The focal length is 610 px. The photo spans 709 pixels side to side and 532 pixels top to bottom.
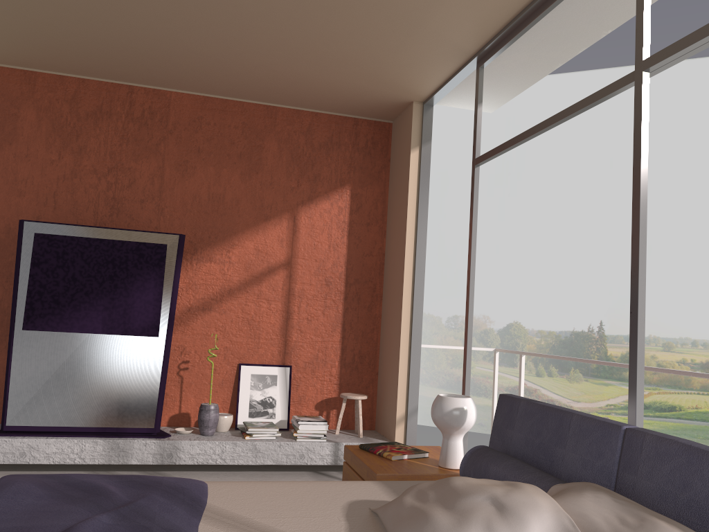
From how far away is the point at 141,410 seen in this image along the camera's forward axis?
15.3 ft

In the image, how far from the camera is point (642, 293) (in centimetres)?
254

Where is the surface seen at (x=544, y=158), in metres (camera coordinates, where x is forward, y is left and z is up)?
(21.51, -6.66, 3.77)

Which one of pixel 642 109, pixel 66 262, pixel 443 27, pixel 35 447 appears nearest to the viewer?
pixel 642 109

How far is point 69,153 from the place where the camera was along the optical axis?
201 inches

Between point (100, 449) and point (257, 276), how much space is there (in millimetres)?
1855

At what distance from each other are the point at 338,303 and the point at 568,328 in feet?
55.0

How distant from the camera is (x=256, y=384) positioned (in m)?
5.31

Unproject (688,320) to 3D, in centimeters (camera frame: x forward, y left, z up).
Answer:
(1909, -1039, -169)

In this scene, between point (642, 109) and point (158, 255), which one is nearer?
point (642, 109)

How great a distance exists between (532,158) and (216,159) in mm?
18159

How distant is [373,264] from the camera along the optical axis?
5.70 meters

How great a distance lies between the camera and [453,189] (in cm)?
2280

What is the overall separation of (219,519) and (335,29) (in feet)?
10.4

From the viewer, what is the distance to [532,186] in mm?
21578

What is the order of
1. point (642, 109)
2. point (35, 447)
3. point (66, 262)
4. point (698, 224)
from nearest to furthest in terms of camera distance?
point (642, 109), point (35, 447), point (66, 262), point (698, 224)

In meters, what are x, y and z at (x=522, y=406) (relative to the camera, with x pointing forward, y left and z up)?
(2.55, -0.70, -0.59)

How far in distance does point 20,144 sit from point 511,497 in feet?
16.0

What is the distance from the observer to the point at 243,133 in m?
5.49

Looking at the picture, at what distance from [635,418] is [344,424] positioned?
3.36 m

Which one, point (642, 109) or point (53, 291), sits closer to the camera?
point (642, 109)

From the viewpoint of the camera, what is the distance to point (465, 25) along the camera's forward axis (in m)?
3.92

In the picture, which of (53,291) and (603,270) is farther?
(603,270)
